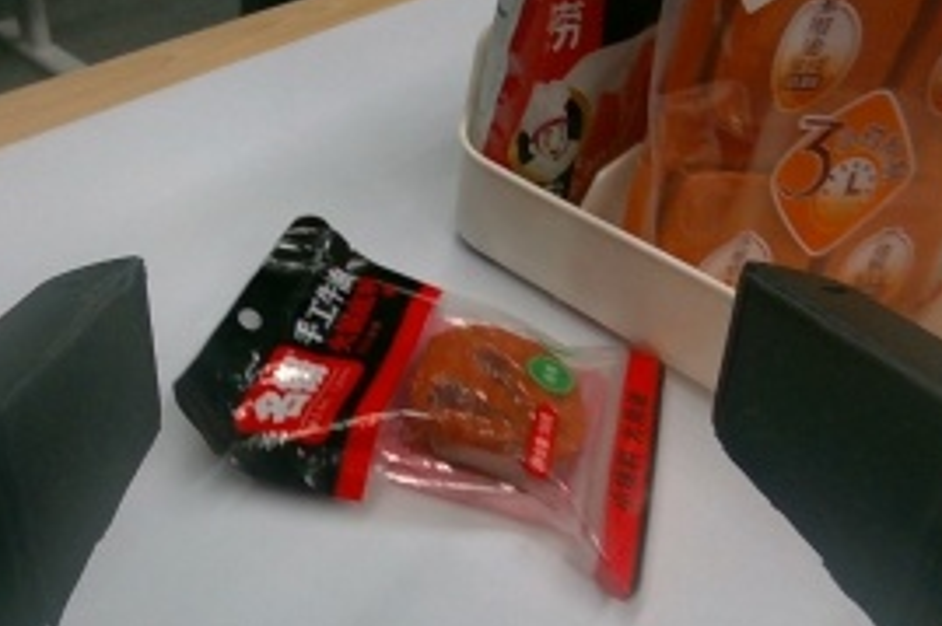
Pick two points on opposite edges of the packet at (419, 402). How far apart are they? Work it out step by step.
Physical span ≈ 15.3 cm
Edges: (220, 321), (645, 494)
Span in the image = √((645 − 220)² + (494 − 321)²) = 459 px
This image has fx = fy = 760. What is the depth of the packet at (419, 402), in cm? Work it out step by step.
Distance = focal length × physical span / span in the image = 760 × 15.3 / 459 = 25.3 cm
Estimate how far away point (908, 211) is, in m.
0.285
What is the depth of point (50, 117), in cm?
39.1
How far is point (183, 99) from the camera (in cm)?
39.9
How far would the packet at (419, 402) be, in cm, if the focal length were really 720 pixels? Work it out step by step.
Distance = focal length × physical span / span in the image = 720 × 15.3 / 459 = 24.0 cm
